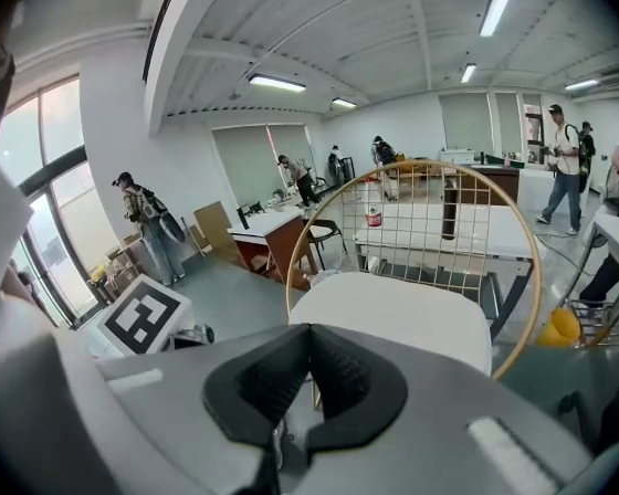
Can you tell how far pixel (x=170, y=209) is from the camera?
7.9 ft
please estimate depth for pixel (x=193, y=192)
8.8 ft
Measure the straight-line distance from pixel (x=212, y=122) to pixel (x=429, y=344).
13.9 ft
Is pixel (x=429, y=344) more remote from the camera than pixel (x=212, y=122)?
No
Is the gap between the camera and pixel (x=442, y=350) smaller than 0.33 ft?
No
